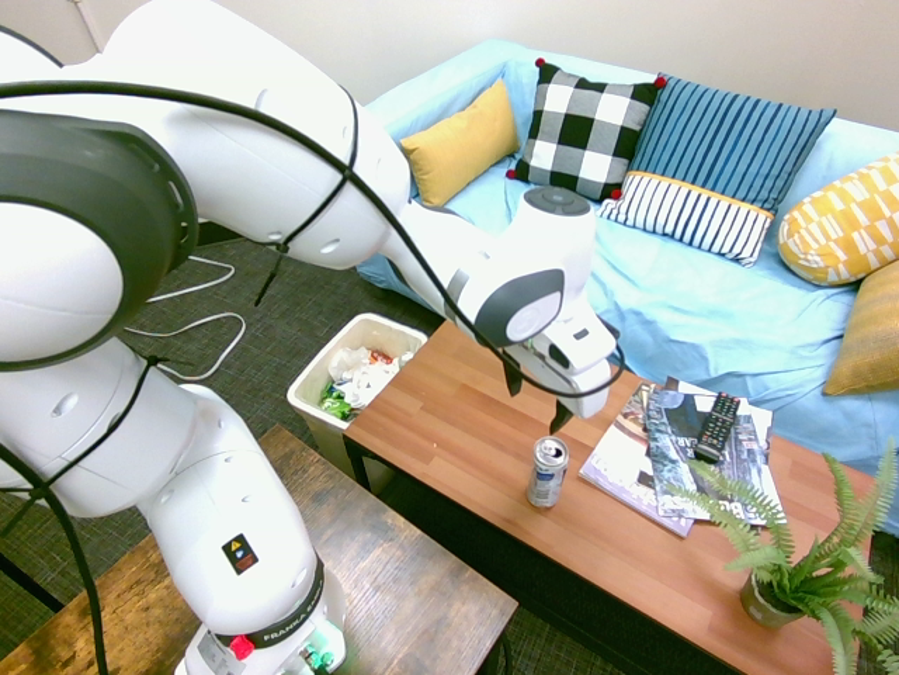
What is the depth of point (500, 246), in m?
0.543
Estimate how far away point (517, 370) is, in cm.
78.7
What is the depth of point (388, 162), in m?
0.351
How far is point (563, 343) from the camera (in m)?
0.619
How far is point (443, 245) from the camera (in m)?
0.569
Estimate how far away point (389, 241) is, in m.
0.377
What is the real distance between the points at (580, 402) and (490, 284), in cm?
21.2
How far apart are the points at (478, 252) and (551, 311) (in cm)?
9.4
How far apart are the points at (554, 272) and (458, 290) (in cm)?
9.5
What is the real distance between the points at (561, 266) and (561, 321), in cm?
8.6
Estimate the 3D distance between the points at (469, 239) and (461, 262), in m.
0.031
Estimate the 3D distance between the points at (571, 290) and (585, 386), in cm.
11.2
